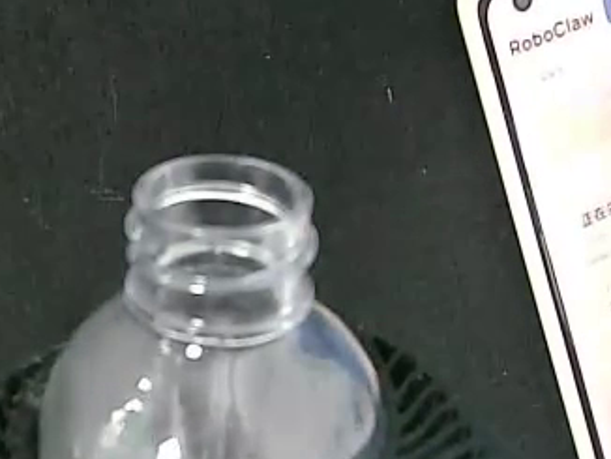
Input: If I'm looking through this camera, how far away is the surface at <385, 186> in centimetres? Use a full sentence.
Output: Relative to the camera, the surface at <385, 186> sits at a depth of 20.1cm.
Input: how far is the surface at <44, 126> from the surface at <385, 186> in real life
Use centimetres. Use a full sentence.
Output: A straight line from the surface at <385, 186> to the surface at <44, 126> would be 7.9cm long.
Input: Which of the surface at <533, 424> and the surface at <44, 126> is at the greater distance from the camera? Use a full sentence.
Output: In this photo, of the surface at <533, 424> and the surface at <44, 126>, the more distant one is the surface at <533, 424>.
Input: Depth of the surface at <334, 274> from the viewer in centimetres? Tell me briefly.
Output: The surface at <334, 274> is at a depth of 20.2cm.
